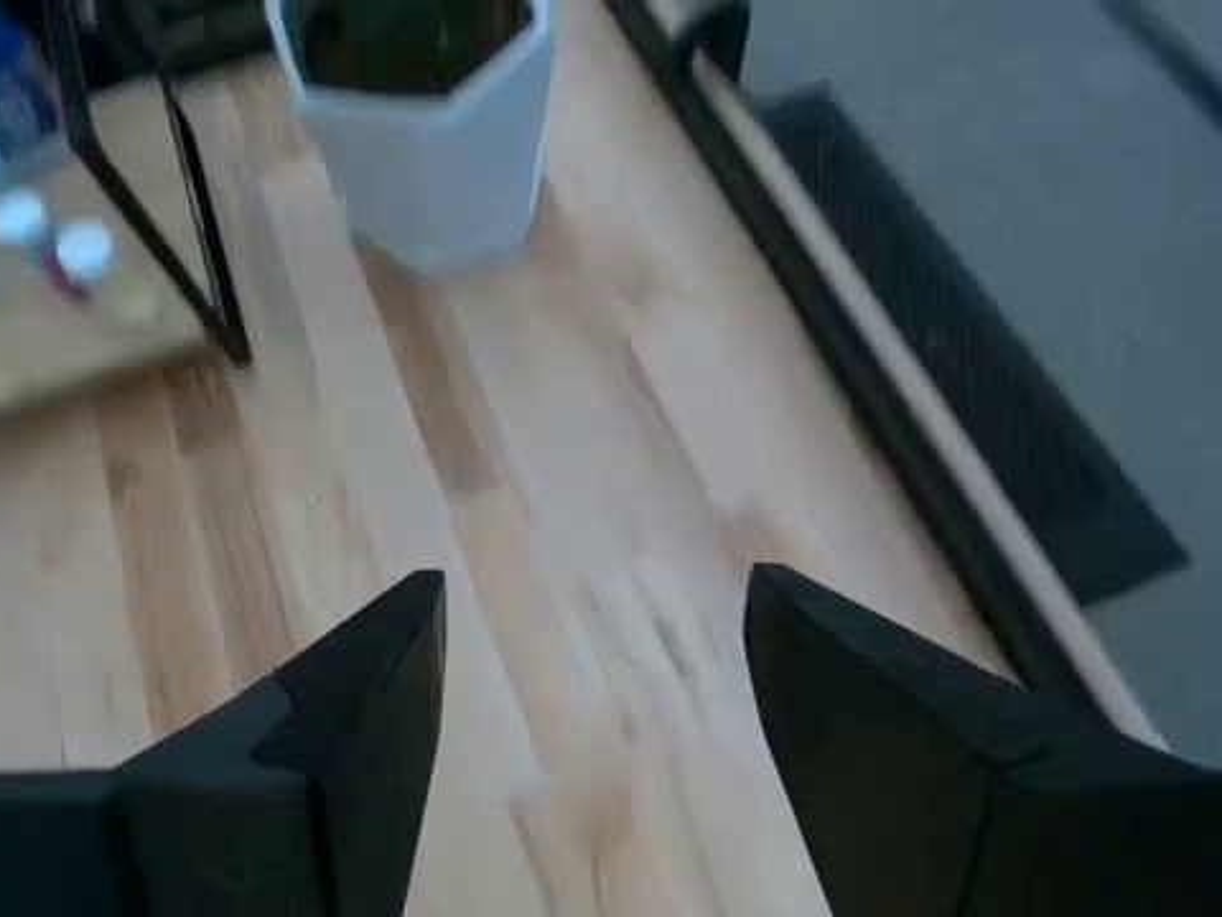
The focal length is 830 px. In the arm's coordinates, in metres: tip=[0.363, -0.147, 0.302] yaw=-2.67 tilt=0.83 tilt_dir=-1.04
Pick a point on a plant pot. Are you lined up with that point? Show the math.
Plant pot: pixel (434, 156)
Where the gripper would land, going straight down: (589, 804)
Error right in the picture ≈ -0.066 m
Error up in the picture ≈ 0.282 m
Picture right, in the arm's axes = (cos(yaw), sin(yaw)) = (cos(-2.67), sin(-2.67)) = (-0.891, -0.454)
Picture up, in the arm's axes = (-sin(yaw), cos(yaw)) = (0.454, -0.891)
Move = error right × picture right + error up × picture up = -0.066 × (-0.891, -0.454) + 0.282 × (0.454, -0.891) = (0.187, -0.221) m
Goal = tip + move = (0.363, -0.147) + (0.187, -0.221) = (0.550, -0.368) m
Distance to move = √(0.187² + (-0.221)²) = 0.289 m
Lined up (within 0.02 m)? 0.289 ≥ 0.02, so no
